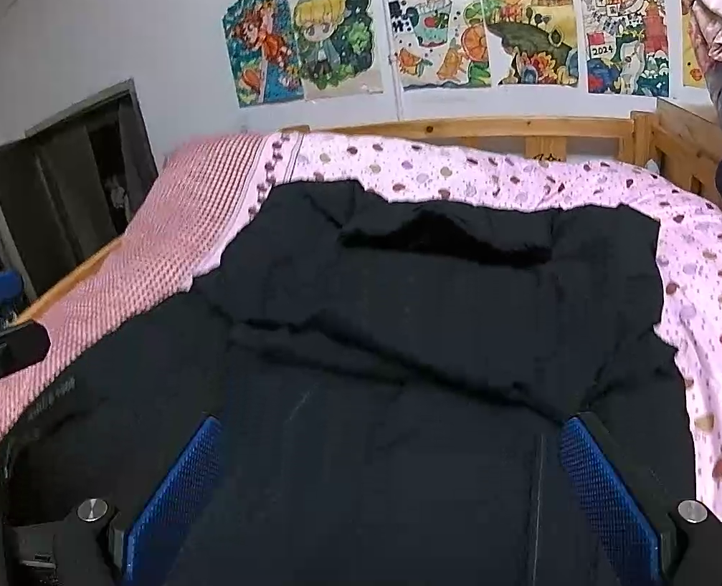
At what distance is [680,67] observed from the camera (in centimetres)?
89.5

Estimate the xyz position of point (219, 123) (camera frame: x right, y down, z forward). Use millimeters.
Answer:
(-511, -600, 1436)

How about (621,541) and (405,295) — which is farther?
(405,295)

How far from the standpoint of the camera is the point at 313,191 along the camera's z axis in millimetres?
619

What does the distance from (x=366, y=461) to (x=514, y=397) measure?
0.115 metres

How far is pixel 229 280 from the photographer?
478 millimetres

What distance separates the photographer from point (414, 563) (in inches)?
8.10

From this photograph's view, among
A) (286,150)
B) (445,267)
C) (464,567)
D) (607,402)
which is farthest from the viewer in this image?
(286,150)

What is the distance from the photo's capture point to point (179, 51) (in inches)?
51.82

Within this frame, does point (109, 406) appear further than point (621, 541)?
Yes

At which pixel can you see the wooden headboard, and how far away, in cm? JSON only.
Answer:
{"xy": [493, 128], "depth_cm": 113.5}

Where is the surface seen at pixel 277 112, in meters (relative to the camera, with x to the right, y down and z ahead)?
(-0.279, -0.591, 1.353)

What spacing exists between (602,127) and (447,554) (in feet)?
3.924

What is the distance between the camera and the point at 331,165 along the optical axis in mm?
706

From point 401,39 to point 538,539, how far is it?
1265 mm

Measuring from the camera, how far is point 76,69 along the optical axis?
146.3 cm

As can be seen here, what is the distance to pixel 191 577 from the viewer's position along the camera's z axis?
21.6cm

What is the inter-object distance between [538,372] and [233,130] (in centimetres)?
141.3
